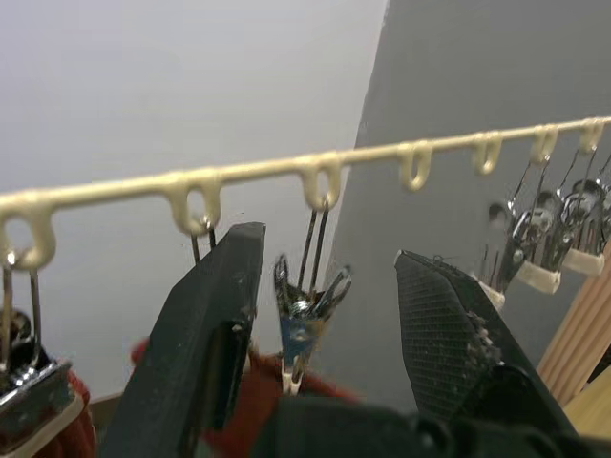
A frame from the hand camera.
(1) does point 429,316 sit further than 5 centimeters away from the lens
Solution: Yep
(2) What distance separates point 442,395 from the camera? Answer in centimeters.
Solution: 7.0 centimeters from the camera.
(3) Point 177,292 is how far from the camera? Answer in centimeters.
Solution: Roughly 7.4 centimeters from the viewpoint.
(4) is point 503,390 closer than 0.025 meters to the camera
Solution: Nope
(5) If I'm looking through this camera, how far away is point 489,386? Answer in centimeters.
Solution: Depth: 6.2 centimeters.
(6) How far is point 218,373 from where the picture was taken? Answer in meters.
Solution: Around 0.065 meters.
